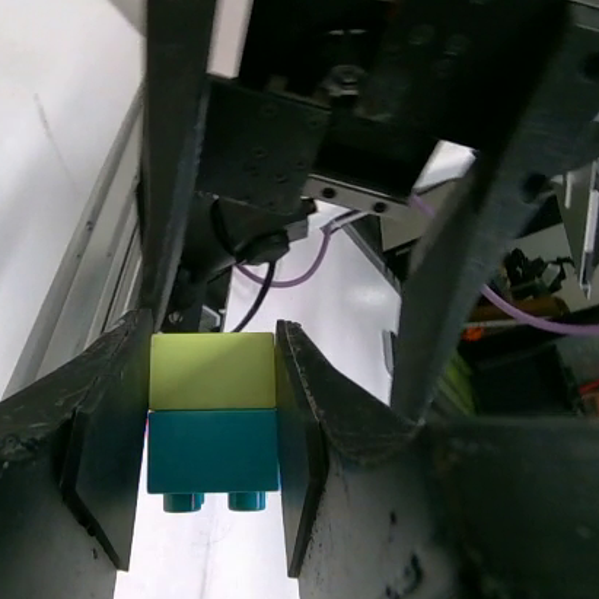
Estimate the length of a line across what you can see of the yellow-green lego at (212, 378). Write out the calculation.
Real size ~ 1.8 cm
Opposite edges: (212, 334), (212, 408)
Size in the image = 408 - 334 = 74 px
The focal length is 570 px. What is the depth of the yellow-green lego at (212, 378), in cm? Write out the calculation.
Depth = focal length * real size / size in the image = 570 * 1.8 / 74 = 13.9 cm
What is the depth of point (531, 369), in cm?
395.4
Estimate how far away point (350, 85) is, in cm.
17.9
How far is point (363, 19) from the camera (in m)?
0.17
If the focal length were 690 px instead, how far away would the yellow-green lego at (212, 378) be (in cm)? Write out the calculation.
Depth = focal length * real size / size in the image = 690 * 1.8 / 74 = 16.8 cm
